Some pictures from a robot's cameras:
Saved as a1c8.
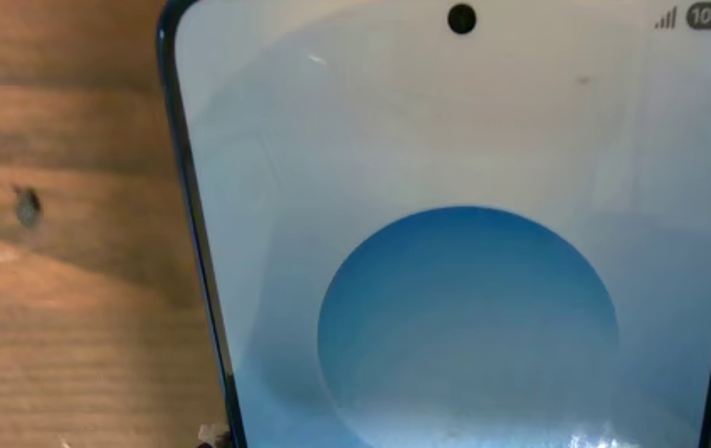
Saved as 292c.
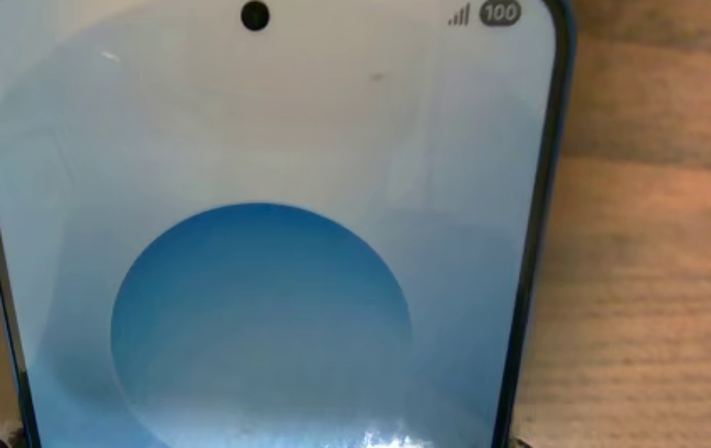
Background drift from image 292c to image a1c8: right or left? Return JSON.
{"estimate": "right"}
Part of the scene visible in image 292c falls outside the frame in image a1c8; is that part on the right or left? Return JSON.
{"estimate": "right"}
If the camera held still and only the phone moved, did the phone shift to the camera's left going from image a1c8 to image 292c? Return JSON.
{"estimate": "yes"}
